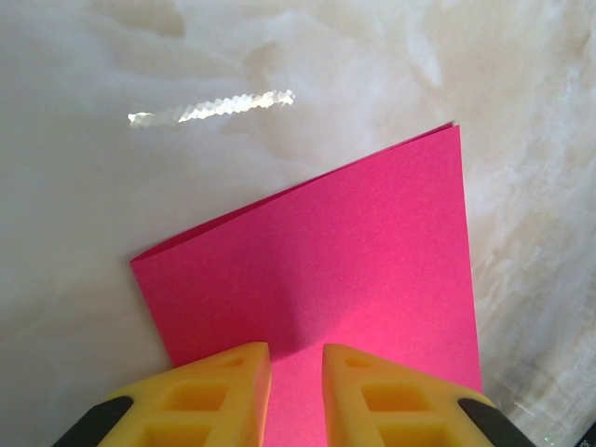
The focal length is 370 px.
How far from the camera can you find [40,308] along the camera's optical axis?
2.44 inches

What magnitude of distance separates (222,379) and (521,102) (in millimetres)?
128

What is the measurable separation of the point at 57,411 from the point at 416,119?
0.344 ft

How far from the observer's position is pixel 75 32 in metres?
0.053

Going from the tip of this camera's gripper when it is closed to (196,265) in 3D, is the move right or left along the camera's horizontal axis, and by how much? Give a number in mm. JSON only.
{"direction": "left", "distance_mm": 20}

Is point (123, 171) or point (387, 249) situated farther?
point (387, 249)

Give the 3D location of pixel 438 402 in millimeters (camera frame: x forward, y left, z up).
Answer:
(63, -25, -31)

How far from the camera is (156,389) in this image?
67mm

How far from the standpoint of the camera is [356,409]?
6.1 centimetres

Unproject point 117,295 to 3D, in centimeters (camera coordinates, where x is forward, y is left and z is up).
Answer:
(6.9, 3.3, -1.3)

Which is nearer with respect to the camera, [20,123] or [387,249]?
[20,123]

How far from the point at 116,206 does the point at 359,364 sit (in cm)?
5.8

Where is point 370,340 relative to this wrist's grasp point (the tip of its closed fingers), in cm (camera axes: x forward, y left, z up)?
(1.8, -2.3, -0.1)

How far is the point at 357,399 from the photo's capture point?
64 millimetres

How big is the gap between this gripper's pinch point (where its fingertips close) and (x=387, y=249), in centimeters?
4.0

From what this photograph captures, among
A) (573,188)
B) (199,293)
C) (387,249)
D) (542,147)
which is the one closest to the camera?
(199,293)

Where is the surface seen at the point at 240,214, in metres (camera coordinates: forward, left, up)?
(0.077, 0.011, 0.003)

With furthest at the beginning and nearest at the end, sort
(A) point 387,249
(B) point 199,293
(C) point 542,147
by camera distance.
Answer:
(C) point 542,147 → (A) point 387,249 → (B) point 199,293

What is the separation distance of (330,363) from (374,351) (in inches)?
1.64

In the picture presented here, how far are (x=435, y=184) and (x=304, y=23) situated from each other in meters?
0.061

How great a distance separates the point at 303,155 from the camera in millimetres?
82

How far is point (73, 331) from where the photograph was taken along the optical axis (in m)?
0.066

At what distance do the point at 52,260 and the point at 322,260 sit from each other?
0.188 ft

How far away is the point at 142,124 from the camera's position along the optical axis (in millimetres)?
62

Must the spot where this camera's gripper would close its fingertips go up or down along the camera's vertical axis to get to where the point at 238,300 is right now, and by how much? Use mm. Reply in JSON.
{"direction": "up", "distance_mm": 18}

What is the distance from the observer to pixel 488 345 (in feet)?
0.555
